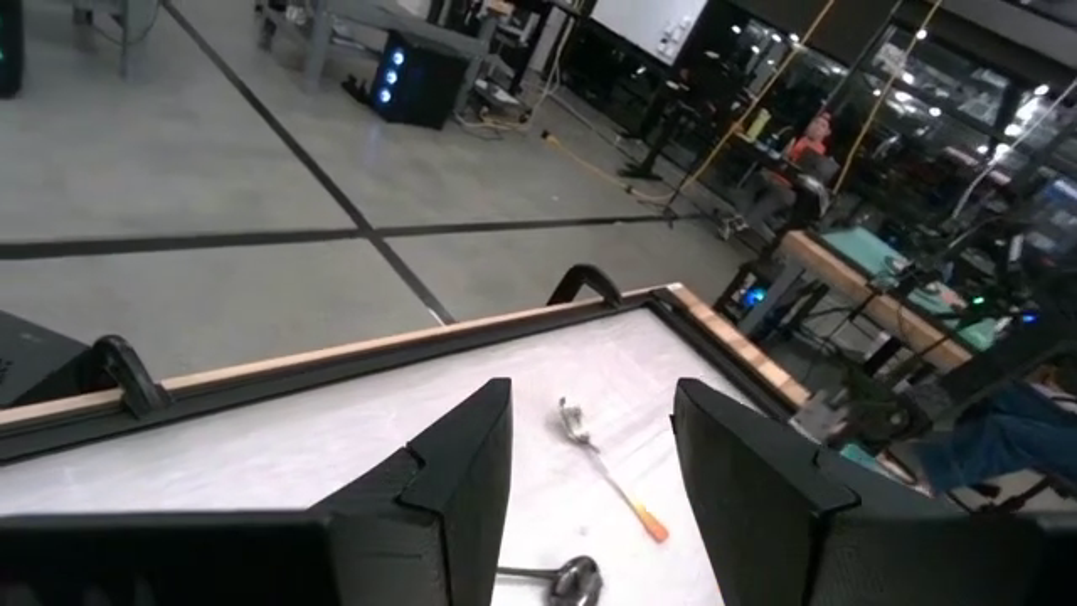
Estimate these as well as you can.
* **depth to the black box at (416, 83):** 3.349 metres
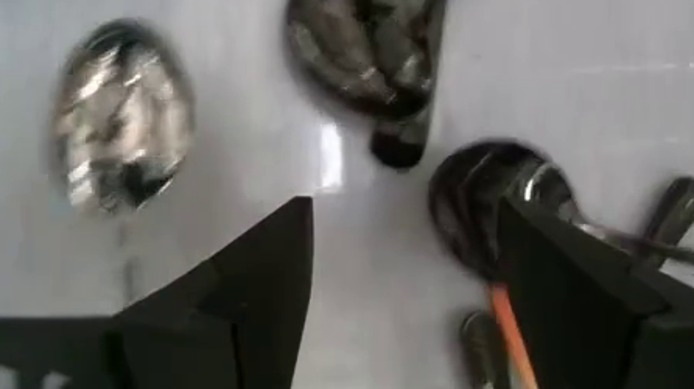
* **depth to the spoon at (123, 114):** 0.141 metres
